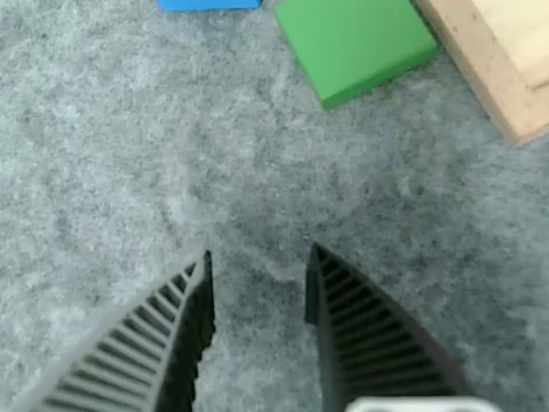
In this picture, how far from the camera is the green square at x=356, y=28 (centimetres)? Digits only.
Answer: 14.3
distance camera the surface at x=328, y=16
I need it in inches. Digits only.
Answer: 5.7
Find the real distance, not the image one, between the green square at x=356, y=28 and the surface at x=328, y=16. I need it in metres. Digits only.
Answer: 0.008
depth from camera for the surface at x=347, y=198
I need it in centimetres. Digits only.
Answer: 14.2
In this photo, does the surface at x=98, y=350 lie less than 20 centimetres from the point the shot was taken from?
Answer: yes
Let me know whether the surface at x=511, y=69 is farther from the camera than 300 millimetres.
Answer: no
